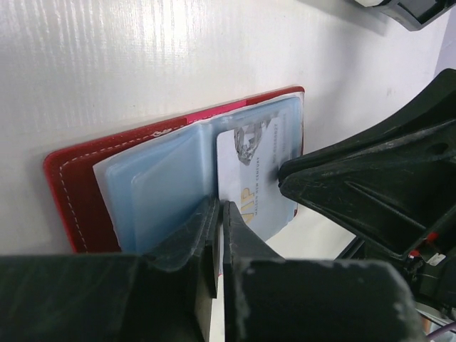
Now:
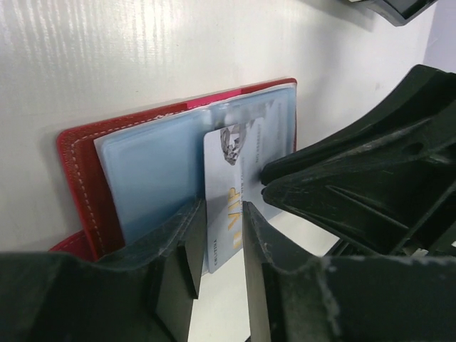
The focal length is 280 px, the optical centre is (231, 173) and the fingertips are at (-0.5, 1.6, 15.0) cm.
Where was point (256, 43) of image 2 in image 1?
[263, 50]
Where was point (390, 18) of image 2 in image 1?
[405, 22]
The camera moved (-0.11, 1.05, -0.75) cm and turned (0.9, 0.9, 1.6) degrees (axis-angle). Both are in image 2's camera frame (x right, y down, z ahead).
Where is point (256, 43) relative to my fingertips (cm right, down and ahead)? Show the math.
In image 1: (263, 50)
Lens distortion: small
Corrected for the turn = (263, 50) rotated by (-0.9, -0.9, -1.6) degrees = (255, 55)
Disparity in y = 55 - 43 = 12 px
Pixels from centre = 55 - 173 = -118 px
Depth = (focal length · move down - pixels from centre · move ahead) / disparity = (280 · 1.05 - (-118) · (-0.75)) / 12 = (294 - 88.5) / 12 = 205.5 / 12 = 17.1 cm
Right of the camera = (x - centre x) · depth / focal length = (256 - 231) · 17.1 / 280 = 1.5 cm
Down from the camera = (y - centre y) · depth / focal length = (43 - 173) · 17.1 / 280 = -7.9 cm
Offset = (right, down, depth) - fingertips = (1.5, -7.9, 17.1) - (-0.5, 1.6, 15.0) = (2.0, -9.5, 2.1) cm
Would closing now pinch that exact spot? no
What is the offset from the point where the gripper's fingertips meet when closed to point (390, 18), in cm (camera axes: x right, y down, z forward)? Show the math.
In image 1: (405, 22)
Lens distortion: small
Corrected for the turn = (405, 22) rotated by (-0.9, -0.9, -1.6) degrees = (393, 24)
Disparity in y = 24 - 18 = 6 px, too small to triangulate
Depth by eye ≈ 24.3 cm
Right of the camera ≈ 14.0 cm
Down from the camera ≈ -13.7 cm
Offset = (right, down, depth) - fingertips = (14.0, -13.7, 24.3) - (-0.5, 1.6, 15.0) = (14.5, -15.3, 9.3) cm
Would closing now pinch that exact spot? no
